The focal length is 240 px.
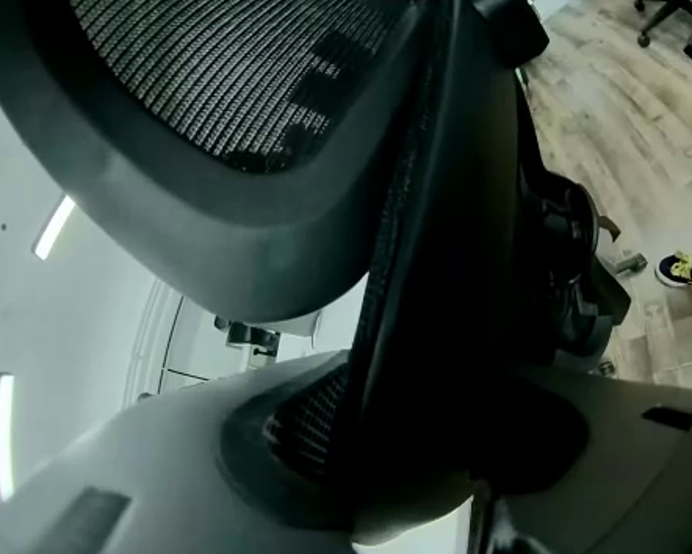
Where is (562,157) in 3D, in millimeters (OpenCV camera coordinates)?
(1025, -550, 732)

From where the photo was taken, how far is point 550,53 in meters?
0.753

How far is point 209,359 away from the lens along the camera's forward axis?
3410 mm

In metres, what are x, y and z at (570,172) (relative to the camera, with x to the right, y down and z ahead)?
(1.009, -0.446, 0.697)

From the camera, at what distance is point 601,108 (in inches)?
20.35

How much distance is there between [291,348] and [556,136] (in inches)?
66.24

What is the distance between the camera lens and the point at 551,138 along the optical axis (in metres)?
0.785

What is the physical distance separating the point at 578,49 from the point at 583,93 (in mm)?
454

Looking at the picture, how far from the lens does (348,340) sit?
63.6 cm

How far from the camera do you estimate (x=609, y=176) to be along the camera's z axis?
1.746 feet

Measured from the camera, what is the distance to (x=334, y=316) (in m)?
0.753

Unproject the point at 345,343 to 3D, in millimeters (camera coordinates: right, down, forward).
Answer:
(-5, 180, 649)

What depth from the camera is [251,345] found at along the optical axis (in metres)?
3.163

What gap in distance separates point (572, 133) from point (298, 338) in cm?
163.8

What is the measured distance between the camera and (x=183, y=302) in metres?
3.409
